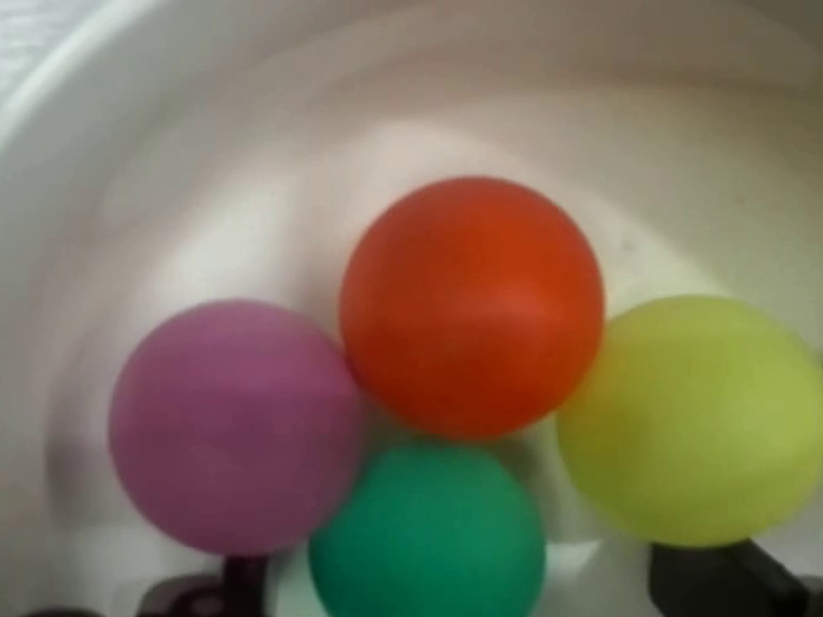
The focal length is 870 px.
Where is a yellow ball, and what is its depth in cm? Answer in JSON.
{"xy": [695, 431], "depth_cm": 12.4}
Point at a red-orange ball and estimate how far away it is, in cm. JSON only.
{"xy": [474, 280], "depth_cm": 11.6}
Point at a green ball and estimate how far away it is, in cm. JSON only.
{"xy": [426, 558], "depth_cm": 13.3}
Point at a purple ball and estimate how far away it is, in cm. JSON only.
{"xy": [237, 428], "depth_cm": 12.6}
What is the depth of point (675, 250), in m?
0.146
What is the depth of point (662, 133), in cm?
13.2
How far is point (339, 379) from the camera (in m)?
0.128
